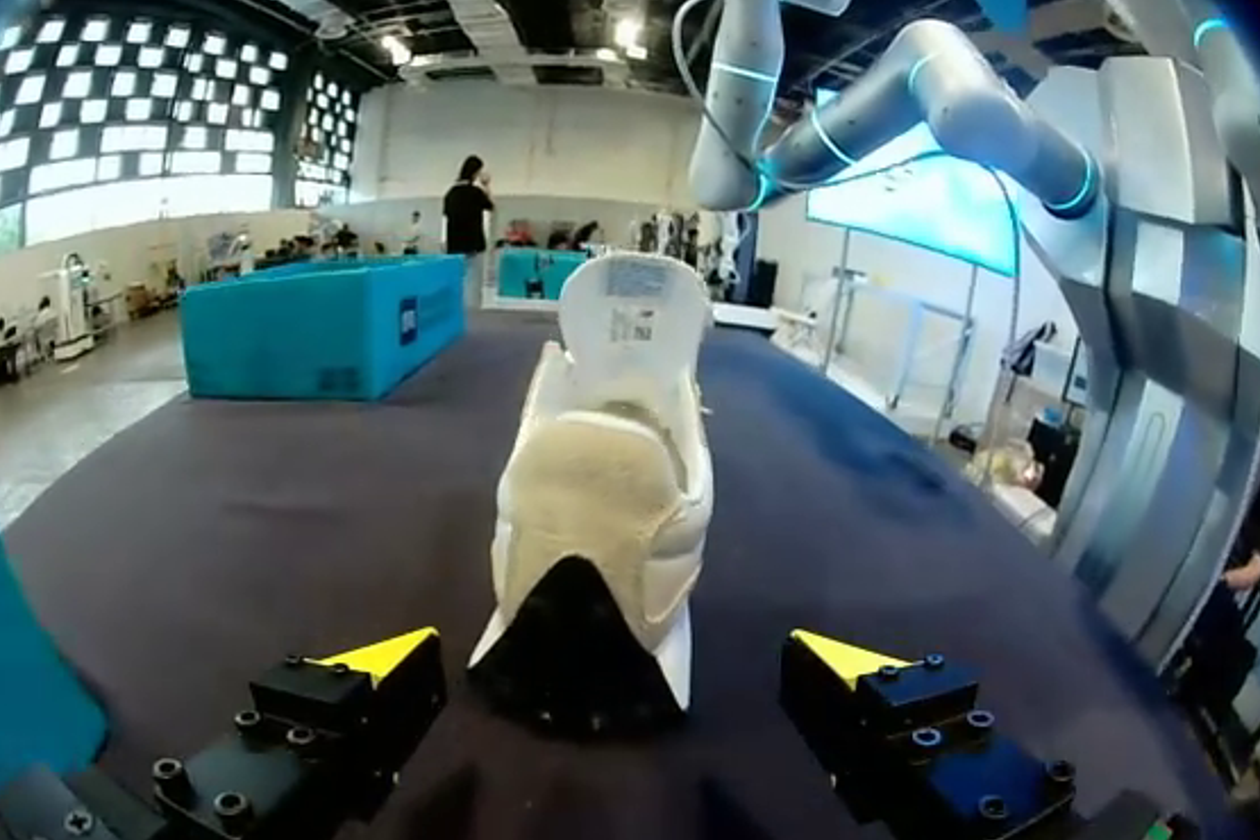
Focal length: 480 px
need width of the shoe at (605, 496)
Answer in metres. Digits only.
0.070
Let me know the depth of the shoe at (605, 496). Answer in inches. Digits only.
5.4
